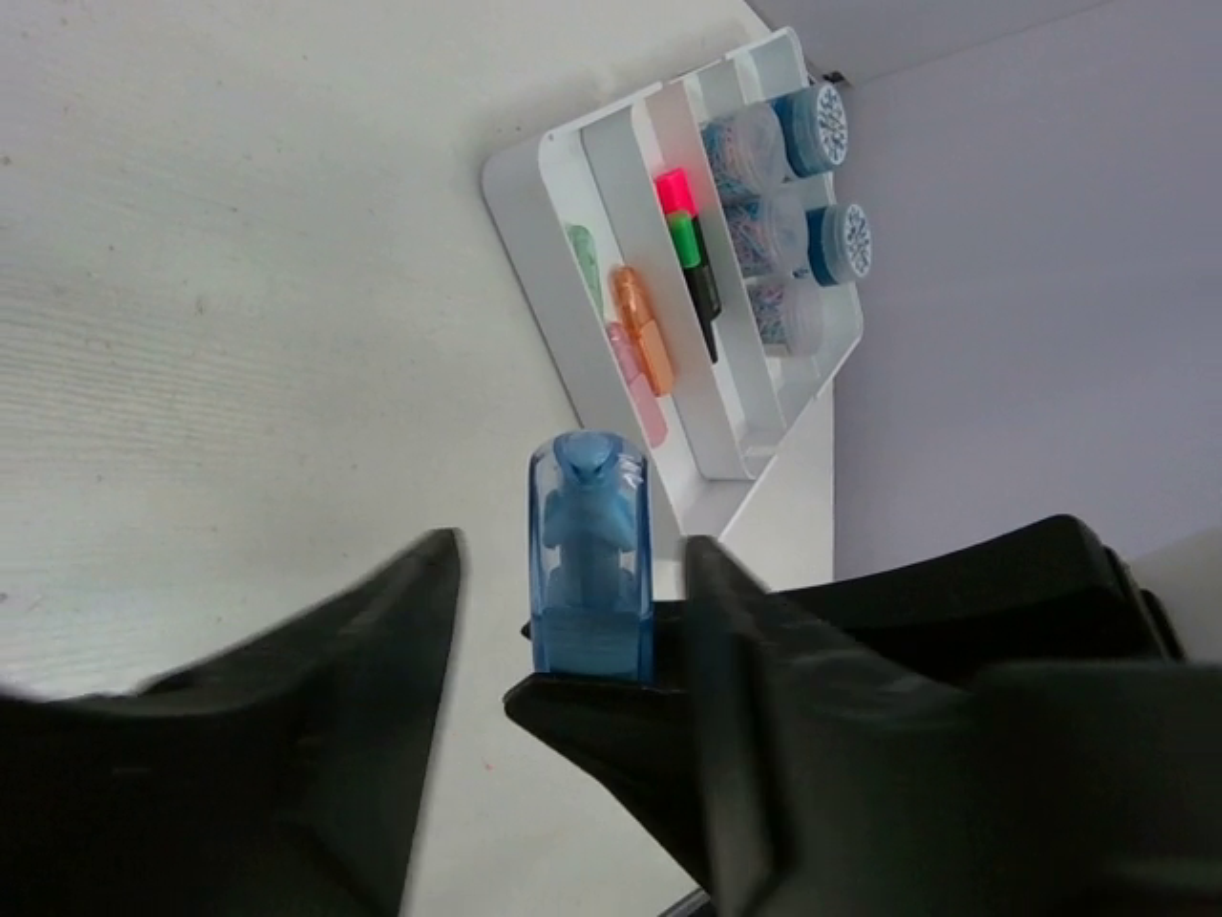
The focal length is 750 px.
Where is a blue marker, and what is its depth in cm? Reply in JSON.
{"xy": [594, 514], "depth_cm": 13.4}
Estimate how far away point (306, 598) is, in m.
0.31
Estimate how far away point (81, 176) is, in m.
0.25
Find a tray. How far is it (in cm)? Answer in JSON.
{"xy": [514, 191], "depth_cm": 37.6}
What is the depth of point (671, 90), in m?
0.48
